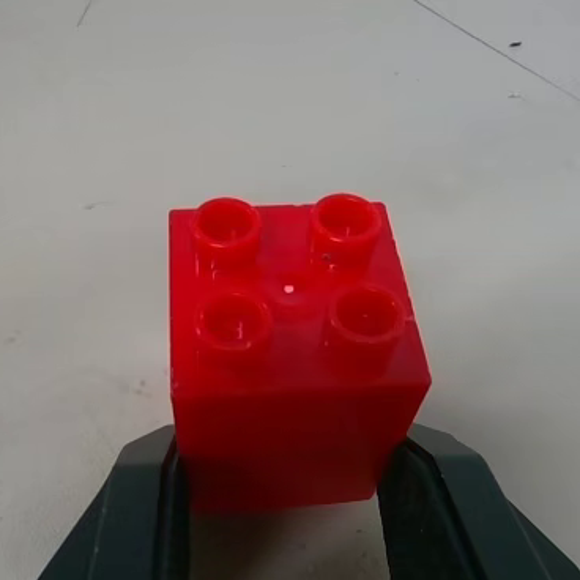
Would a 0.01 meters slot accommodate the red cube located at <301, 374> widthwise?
no

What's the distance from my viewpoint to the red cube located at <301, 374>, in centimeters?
7.5 centimeters

